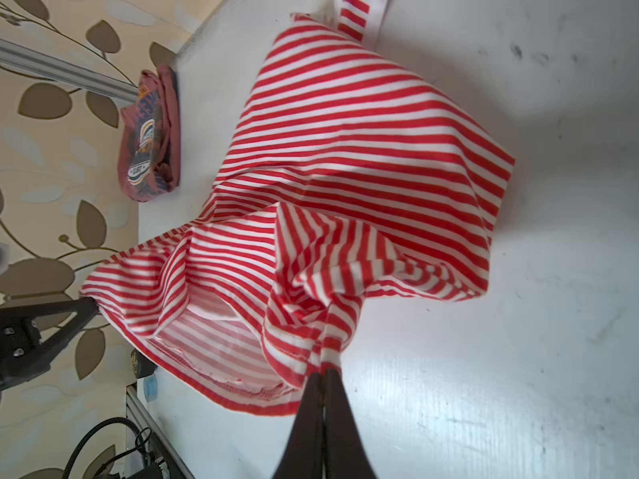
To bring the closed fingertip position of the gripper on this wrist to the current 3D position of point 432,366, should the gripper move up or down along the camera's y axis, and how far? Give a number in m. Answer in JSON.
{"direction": "down", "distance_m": 0.036}

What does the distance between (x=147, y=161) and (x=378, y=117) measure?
0.50 m

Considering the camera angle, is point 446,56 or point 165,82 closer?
point 446,56

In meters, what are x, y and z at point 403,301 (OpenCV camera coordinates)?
(0.065, 0.044, 0.204)

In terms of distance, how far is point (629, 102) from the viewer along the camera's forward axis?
12.5 centimetres

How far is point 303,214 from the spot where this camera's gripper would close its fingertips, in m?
0.11

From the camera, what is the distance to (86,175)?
2.178 ft

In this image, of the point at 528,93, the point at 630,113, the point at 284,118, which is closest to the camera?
the point at 630,113

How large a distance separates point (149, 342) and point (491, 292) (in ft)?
0.98

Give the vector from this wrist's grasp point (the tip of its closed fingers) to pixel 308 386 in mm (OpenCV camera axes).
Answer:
(-3, -6, -13)

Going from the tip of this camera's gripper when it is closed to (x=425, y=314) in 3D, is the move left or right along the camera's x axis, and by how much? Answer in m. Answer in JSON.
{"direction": "right", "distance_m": 0.077}

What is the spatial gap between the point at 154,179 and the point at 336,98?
16.17 inches

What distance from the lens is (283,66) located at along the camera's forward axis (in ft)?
0.79

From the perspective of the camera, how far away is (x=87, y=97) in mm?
662

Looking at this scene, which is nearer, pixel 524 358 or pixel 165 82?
pixel 524 358

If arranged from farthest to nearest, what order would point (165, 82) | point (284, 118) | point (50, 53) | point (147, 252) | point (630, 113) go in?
point (50, 53) → point (165, 82) → point (147, 252) → point (284, 118) → point (630, 113)

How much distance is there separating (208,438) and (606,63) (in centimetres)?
57.1

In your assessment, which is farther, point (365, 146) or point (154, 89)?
point (154, 89)

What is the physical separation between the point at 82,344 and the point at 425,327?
830 mm

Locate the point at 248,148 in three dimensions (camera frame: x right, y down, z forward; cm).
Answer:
(-7.5, -9.0, 28.2)

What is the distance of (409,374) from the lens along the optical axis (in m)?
0.20

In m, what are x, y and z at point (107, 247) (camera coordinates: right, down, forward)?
(-0.548, 0.019, 0.697)

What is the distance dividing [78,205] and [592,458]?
35.75 inches

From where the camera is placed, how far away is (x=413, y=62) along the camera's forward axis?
0.645ft

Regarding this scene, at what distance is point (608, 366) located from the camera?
132mm

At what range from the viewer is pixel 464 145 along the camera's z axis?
0.15 m

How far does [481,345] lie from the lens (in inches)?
6.70
